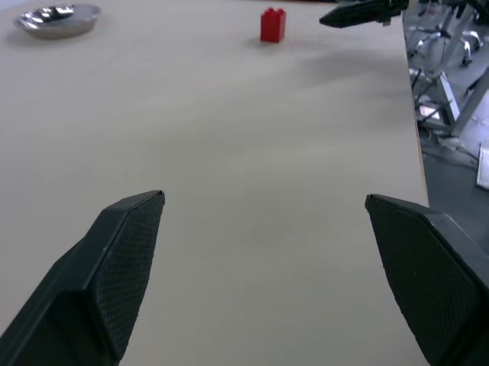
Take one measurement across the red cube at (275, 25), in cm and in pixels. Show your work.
Actual size ~ 4.0 cm
Edges: (261, 24), (285, 26)
Size in pixels = sqrt((285 - 261)**2 + (26 - 24)**2) = 24 px
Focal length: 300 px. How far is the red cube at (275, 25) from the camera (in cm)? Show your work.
Depth = focal length * actual size / size in pixels = 300 * 4.0 / 24 = 50.0 cm
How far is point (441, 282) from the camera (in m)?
0.07
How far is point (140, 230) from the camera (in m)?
0.08
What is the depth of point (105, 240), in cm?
6.5
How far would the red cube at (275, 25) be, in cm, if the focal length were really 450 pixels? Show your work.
Depth = focal length * actual size / size in pixels = 450 * 4.0 / 24 = 75.0 cm
